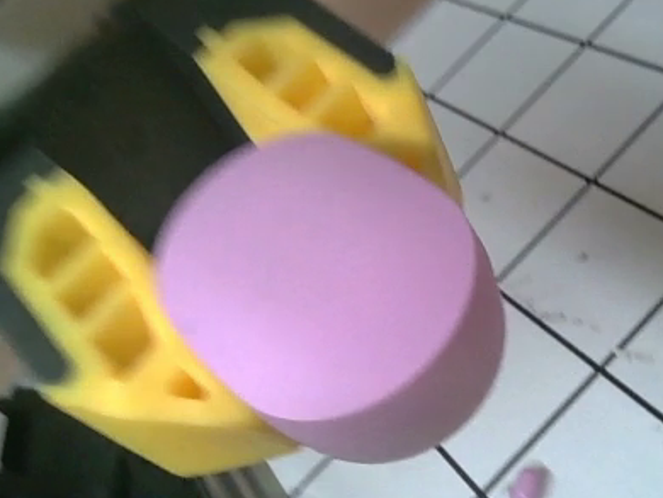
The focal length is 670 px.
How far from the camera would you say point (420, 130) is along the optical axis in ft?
0.38

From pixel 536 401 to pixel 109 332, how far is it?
1.053ft

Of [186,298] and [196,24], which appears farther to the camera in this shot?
[196,24]

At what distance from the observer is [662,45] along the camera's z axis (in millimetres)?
478

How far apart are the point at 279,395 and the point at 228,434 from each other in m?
0.02

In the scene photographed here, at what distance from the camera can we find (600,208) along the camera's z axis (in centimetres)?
43.1

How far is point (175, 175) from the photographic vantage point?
0.15 meters

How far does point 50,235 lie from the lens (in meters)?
0.13

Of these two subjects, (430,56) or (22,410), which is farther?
(430,56)

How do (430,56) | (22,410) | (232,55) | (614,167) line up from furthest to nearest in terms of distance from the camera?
(430,56)
(614,167)
(22,410)
(232,55)

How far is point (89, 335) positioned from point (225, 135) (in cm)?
6.0

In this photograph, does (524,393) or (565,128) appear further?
(565,128)

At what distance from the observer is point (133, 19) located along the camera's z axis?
0.15m

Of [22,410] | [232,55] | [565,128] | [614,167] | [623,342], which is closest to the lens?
[232,55]

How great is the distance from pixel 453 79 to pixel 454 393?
54.2 centimetres

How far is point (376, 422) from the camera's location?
0.282 ft

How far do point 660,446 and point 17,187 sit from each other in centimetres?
32.3

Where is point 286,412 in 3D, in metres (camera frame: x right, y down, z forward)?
(-0.006, 0.021, 0.086)

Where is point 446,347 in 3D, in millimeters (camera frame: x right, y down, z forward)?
(14, 12, 83)

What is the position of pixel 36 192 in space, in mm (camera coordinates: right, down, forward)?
(-52, -10, 128)

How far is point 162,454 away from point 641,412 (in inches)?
12.09

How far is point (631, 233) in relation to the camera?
0.41 meters

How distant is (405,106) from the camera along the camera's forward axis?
11.7 cm
